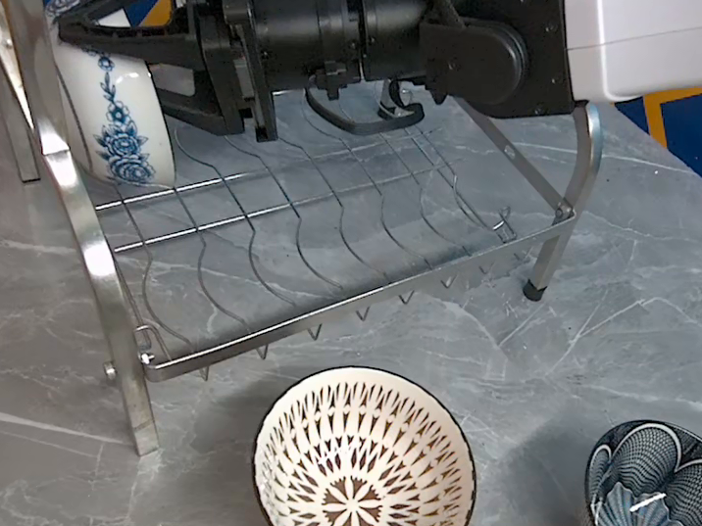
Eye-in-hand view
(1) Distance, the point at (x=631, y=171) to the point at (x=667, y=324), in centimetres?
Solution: About 19.8 cm
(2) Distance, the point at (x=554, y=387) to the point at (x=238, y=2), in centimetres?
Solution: About 29.9 cm
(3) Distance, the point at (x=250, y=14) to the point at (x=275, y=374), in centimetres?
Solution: About 19.2 cm
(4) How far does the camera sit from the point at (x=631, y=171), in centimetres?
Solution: About 66.2 cm
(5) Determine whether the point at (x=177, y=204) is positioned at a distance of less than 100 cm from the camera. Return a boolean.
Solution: True
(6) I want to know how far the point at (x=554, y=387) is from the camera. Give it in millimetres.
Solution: About 451 mm
